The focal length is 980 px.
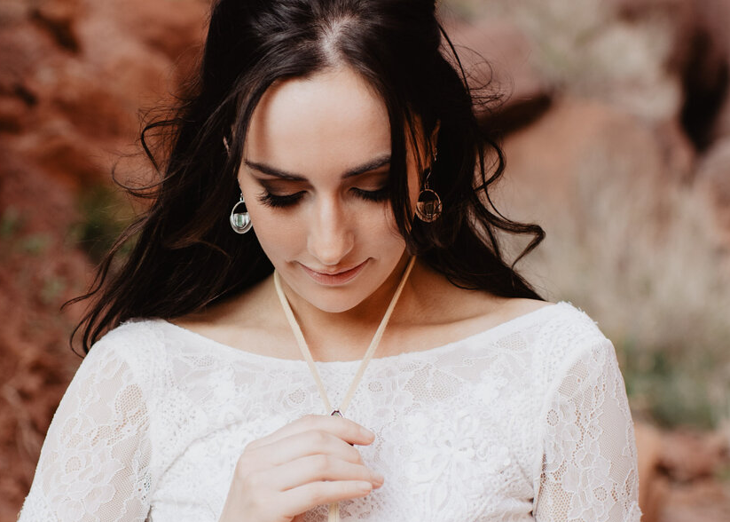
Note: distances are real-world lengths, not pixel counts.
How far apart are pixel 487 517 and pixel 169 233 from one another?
0.83 m

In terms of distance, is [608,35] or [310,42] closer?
[310,42]

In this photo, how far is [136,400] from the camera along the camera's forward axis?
182 cm

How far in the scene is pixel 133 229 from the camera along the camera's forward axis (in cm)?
197

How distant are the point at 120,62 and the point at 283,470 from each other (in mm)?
4680

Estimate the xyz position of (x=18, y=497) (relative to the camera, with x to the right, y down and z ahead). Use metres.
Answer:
(-1.30, 0.89, 3.65)

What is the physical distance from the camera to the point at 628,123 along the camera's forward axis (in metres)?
7.67

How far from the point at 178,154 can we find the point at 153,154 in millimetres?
290

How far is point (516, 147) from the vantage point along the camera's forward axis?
7.64m

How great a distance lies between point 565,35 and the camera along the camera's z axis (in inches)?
328

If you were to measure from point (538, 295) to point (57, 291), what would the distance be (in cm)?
288

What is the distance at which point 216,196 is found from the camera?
1.87 meters

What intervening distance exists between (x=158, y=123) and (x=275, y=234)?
42cm

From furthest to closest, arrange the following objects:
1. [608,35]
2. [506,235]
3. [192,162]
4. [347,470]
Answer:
[608,35] > [506,235] > [192,162] > [347,470]

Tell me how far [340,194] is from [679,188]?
664 cm

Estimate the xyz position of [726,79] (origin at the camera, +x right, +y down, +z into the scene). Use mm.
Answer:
(3408, -1715, 9351)

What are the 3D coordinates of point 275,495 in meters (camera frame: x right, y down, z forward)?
(-0.14, 0.37, 1.54)

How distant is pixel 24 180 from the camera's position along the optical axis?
4722 millimetres

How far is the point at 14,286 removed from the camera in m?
4.25

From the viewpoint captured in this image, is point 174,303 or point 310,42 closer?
point 310,42

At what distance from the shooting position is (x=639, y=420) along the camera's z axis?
5.64 m

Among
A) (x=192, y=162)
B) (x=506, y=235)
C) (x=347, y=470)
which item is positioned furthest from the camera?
(x=506, y=235)

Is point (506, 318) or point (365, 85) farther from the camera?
point (506, 318)
